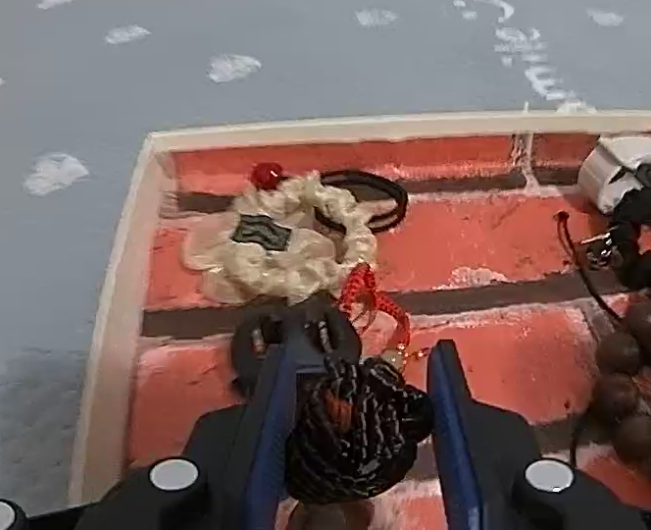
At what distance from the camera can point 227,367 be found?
9.57 inches

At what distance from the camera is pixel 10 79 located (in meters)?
0.429

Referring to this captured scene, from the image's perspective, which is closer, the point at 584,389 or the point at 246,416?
the point at 246,416

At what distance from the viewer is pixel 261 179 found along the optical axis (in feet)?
1.037

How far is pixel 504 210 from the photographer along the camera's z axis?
1.011 feet

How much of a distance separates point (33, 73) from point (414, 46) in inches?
12.17

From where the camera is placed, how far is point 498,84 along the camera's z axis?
40.3 centimetres

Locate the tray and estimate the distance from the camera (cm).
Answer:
(110,295), 22.8 cm

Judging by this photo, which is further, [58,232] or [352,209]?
[58,232]

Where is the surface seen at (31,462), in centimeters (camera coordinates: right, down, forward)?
(-11.6, 7.9, 21.1)

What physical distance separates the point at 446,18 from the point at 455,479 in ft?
1.592

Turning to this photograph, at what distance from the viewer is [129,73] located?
1.402ft

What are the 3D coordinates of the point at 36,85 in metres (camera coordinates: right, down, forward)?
(-0.227, -0.134, 0.420)

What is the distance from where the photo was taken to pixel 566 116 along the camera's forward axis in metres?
0.320

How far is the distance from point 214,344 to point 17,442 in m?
0.094

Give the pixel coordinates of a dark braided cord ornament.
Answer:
(350, 433)

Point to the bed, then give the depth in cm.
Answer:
(262, 1), 52.3 cm

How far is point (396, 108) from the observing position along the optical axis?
38.3cm

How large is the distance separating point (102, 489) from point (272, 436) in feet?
0.386

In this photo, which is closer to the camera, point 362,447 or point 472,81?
point 362,447
